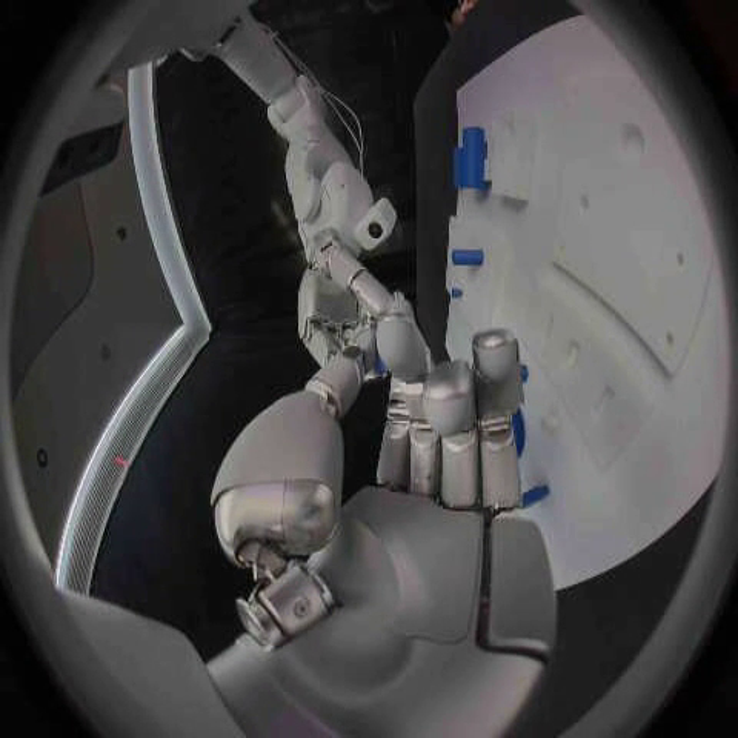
Depth of pixel column 426, row 169 minus depth of pixel column 497, row 219? I need it in cm.
Answer: In this image, pixel column 426, row 169 is behind pixel column 497, row 219 by roughly 24.1cm.
Distance of pixel column 285, row 265 from the lens? I need it in cm.
Answer: Measured from the camera, pixel column 285, row 265 is 112.0cm away.
Tell me if pixel column 205, row 449 is beyond 200cm from the camera. Yes or no?
Answer: no
Give me the depth of pixel column 462, row 348. I need it in cm.
Answer: Pixel column 462, row 348 has a depth from the camera of 34.4cm.
Need to know if pixel column 239, row 420 is further from the camera than pixel column 518, row 415. Yes or no?
Answer: yes
Estimate how far pixel column 518, row 415 lies from pixel column 205, row 449 in the physical scene. I need it in cm.
Answer: Taking depth into account, pixel column 205, row 449 and pixel column 518, row 415 are 114.9cm apart.
